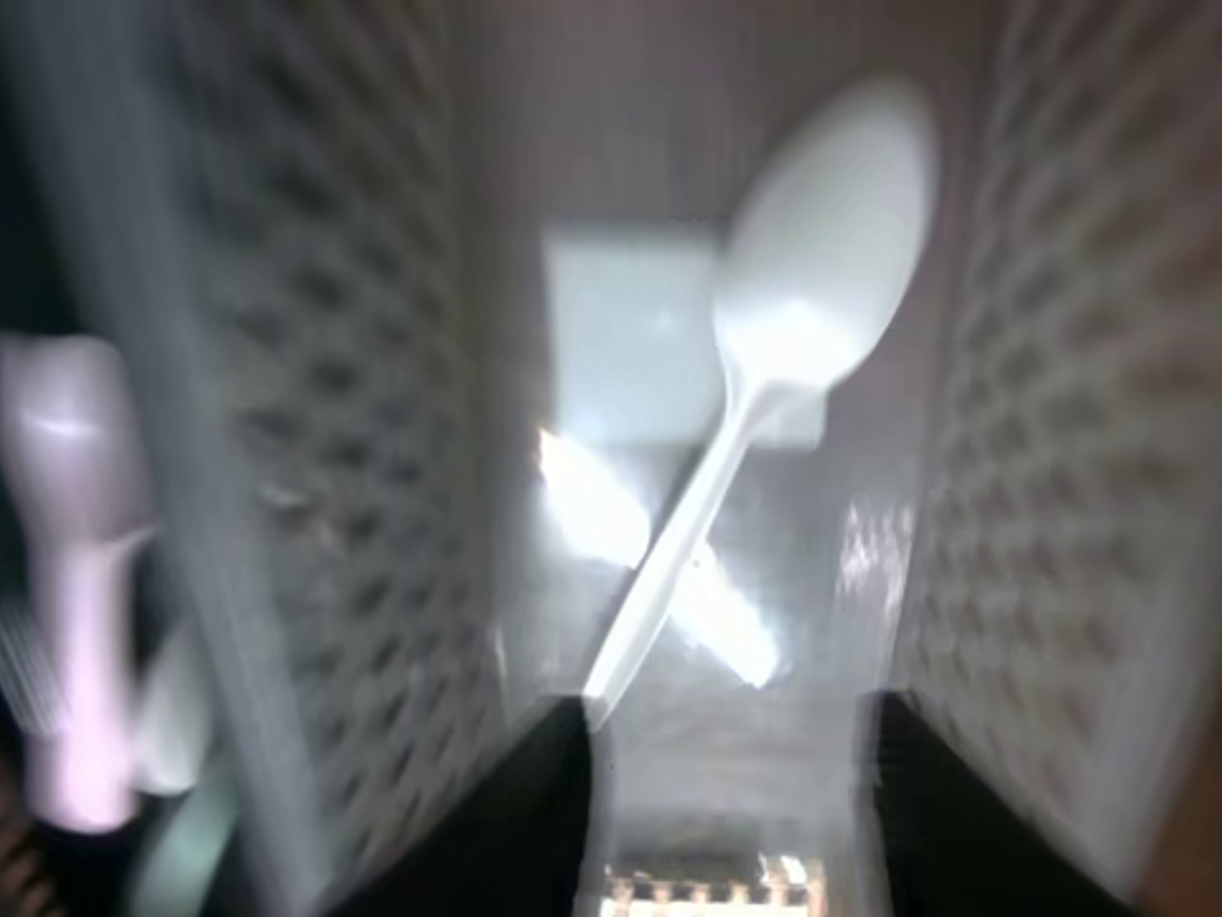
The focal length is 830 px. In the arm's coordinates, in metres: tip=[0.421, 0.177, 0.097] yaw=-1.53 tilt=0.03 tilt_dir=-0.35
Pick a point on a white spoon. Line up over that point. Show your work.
White spoon: at (823, 245)
Where the gripper would land: (716, 428)
Gap right in the image ≈ 0.022 m
Gap up in the image ≈ 0.042 m
Image right, in the arm's axes = (cos(yaw), sin(yaw)) = (cos(-1.53), sin(-1.53)) = (0.041, -0.999)
Image up, in the arm's axes = (-sin(yaw), cos(yaw)) = (0.999, 0.041)
Move = gap right × image right + gap up × image up = 0.022 × (0.041, -0.999) + 0.042 × (0.999, 0.041) = (0.043, -0.020) m
Goal = tip + move = (0.421, 0.177) + (0.043, -0.020) = (0.464, 0.157) m
Distance to move = √(0.043² + (-0.020)²) = 0.047 m
Lined up already (within 0.02 m)? 0.047 ≥ 0.02, so no
